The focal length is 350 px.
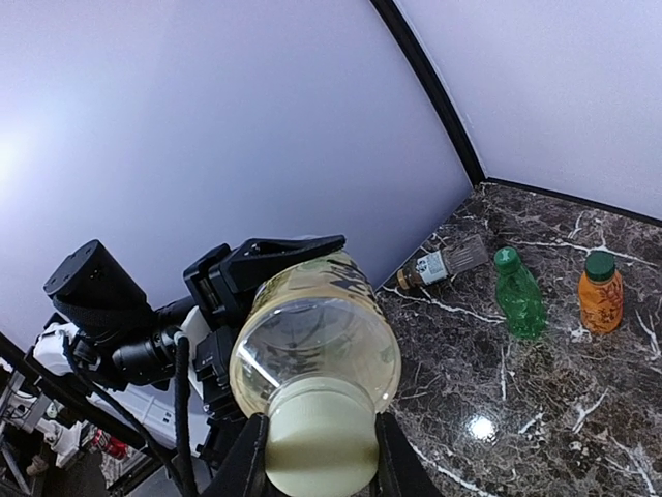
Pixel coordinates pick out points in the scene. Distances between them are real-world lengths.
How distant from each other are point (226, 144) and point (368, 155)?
0.283 meters

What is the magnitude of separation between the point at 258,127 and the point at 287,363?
1.792 ft

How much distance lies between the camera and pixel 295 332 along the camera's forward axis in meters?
0.120

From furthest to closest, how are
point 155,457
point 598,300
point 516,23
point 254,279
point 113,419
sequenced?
1. point 155,457
2. point 113,419
3. point 516,23
4. point 598,300
5. point 254,279

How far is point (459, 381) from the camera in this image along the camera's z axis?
471 mm

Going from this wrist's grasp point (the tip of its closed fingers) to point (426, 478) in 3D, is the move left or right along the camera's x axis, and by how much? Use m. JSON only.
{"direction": "right", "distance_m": 0.021}

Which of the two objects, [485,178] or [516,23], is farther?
[485,178]

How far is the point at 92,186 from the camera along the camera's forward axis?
50.2 cm

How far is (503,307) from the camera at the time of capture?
42.4 cm

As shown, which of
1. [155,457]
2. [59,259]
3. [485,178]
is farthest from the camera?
[485,178]

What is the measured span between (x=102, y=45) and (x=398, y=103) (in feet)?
1.893

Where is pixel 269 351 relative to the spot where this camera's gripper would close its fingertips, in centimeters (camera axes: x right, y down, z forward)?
(-1.8, -1.7, 2.4)

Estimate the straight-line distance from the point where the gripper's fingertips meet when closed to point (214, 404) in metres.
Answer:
0.072

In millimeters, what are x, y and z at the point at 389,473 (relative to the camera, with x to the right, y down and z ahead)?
(15, 48, 65)

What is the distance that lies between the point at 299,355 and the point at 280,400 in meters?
0.028

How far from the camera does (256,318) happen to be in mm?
126

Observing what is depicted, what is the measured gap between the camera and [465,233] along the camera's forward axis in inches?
27.02

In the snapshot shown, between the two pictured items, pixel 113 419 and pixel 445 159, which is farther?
pixel 445 159

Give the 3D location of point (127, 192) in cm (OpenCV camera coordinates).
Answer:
(-32.5, -9.7, 53.0)

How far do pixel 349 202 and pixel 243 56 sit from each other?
345 mm

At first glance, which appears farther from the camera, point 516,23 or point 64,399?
point 64,399

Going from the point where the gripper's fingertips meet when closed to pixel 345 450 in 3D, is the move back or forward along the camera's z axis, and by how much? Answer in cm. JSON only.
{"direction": "back", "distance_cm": 1.7}

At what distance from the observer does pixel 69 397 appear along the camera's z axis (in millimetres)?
530

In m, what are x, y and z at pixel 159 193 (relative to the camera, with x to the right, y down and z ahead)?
(-0.274, -0.096, 0.554)

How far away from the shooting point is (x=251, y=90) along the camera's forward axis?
56.7cm

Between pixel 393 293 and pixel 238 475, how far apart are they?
653 mm

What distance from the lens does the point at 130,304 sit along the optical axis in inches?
8.95
